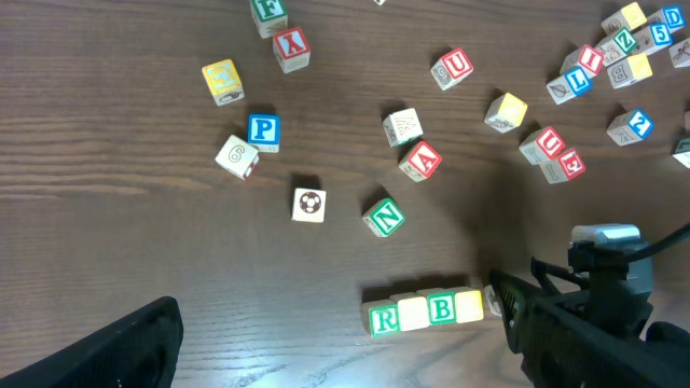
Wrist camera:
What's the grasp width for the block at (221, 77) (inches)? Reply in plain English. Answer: I'd estimate 1.1 inches.
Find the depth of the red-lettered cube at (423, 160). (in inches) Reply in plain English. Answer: Roughly 14.5 inches.
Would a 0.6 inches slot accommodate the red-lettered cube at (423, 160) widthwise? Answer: no
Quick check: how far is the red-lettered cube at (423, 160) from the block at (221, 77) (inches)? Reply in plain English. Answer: I get 8.6 inches.
